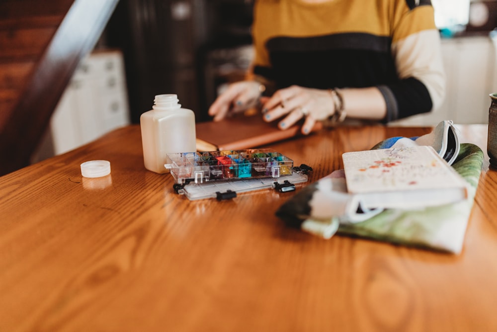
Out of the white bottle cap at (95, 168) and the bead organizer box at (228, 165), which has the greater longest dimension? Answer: The bead organizer box.
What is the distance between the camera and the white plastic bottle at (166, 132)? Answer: 73.3 cm.
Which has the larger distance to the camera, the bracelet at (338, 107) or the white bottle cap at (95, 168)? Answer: The bracelet.
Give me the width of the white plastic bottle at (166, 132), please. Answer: 6.4 cm.
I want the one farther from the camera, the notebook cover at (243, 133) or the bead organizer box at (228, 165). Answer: The notebook cover.
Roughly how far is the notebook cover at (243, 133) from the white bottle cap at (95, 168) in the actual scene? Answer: 21.7 cm.
